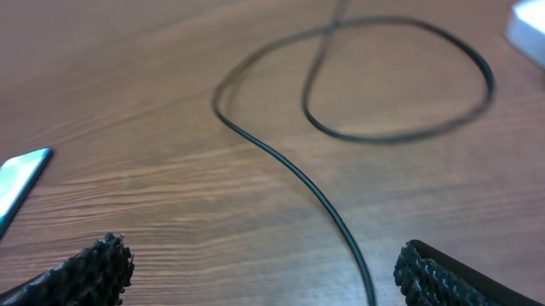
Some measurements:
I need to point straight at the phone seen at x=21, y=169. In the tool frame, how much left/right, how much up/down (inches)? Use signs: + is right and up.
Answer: [-12.5, -3.7]
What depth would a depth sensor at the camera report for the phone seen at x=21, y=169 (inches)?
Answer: 13.7
